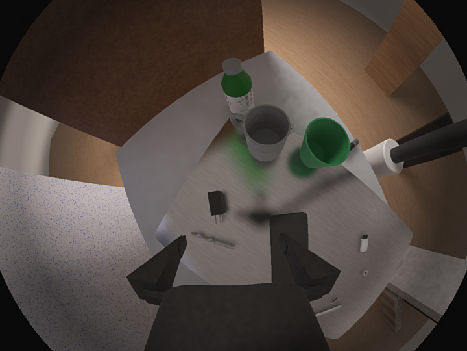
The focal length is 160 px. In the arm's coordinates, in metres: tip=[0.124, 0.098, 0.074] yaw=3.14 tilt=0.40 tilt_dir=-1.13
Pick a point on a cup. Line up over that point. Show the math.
Cup: pixel (324, 143)
Going straight down, the gripper lands at: (247, 217)
Gap right in the picture ≈ 0.167 m
Gap up in the picture ≈ 0.137 m
Picture right, in the arm's axes = (cos(yaw), sin(yaw)) = (cos(3.14), sin(3.14)) = (-1.000, 0.002)
Picture up, in the arm's axes = (-sin(yaw), cos(yaw)) = (-0.002, -1.000)
Move = gap right * picture right + gap up * picture up = 0.167 * (-1.000, 0.002) + 0.137 * (-0.002, -1.000) = (-0.167, -0.137) m
Goal = tip + move = (0.124, 0.098) + (-0.167, -0.137) = (-0.043, -0.039) m
Length of the move = sqrt((-0.167)^2 + (-0.137)^2) = 0.216 m
Already lined up (within 0.02 m)? 0.216 >= 0.02, so no
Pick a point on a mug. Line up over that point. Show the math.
Mug: pixel (264, 130)
Going straight down, the gripper lands at: (247, 217)
Gap right in the picture ≈ 0.043 m
Gap up in the picture ≈ 0.176 m
Picture right, in the arm's axes = (cos(yaw), sin(yaw)) = (cos(3.14), sin(3.14)) = (-1.000, 0.002)
Picture up, in the arm's axes = (-sin(yaw), cos(yaw)) = (-0.002, -1.000)
Move = gap right * picture right + gap up * picture up = 0.043 * (-1.000, 0.002) + 0.176 * (-0.002, -1.000) = (-0.043, -0.176) m
Goal = tip + move = (0.124, 0.098) + (-0.043, -0.176) = (0.081, -0.078) m
Length of the move = sqrt((-0.043)^2 + (-0.176)^2) = 0.181 m
Already lined up (within 0.02 m)? 0.181 >= 0.02, so no
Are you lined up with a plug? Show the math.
Plug: pixel (216, 205)
Going straight down, the gripper lands at: (247, 217)
Gap right in the picture ≈ -0.052 m
Gap up in the picture ≈ 0.027 m
Picture right, in the arm's axes = (cos(yaw), sin(yaw)) = (cos(3.14), sin(3.14)) = (-1.000, 0.002)
Picture up, in the arm's axes = (-sin(yaw), cos(yaw)) = (-0.002, -1.000)
Move = gap right * picture right + gap up * picture up = -0.052 * (-1.000, 0.002) + 0.027 * (-0.002, -1.000) = (0.052, -0.027) m
Goal = tip + move = (0.124, 0.098) + (0.052, -0.027) = (0.176, 0.071) m
Length of the move = sqrt(0.052^2 + (-0.027)^2) = 0.059 m
Lined up (within 0.02 m)? 0.059 >= 0.02, so no
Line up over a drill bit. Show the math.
Drill bit: pixel (215, 240)
Going straight down, the gripper lands at: (247, 217)
Gap right in the picture ≈ -0.065 m
Gap up in the picture ≈ -0.048 m
Picture right, in the arm's axes = (cos(yaw), sin(yaw)) = (cos(3.14), sin(3.14)) = (-1.000, 0.002)
Picture up, in the arm's axes = (-sin(yaw), cos(yaw)) = (-0.002, -1.000)
Move = gap right * picture right + gap up * picture up = -0.065 * (-1.000, 0.002) + (-0.048) * (-0.002, -1.000) = (0.065, 0.048) m
Goal = tip + move = (0.124, 0.098) + (0.065, 0.048) = (0.189, 0.146) m
Length of the move = sqrt(0.065^2 + 0.048^2) = 0.081 m
Already lined up (within 0.02 m)? 0.081 >= 0.02, so no
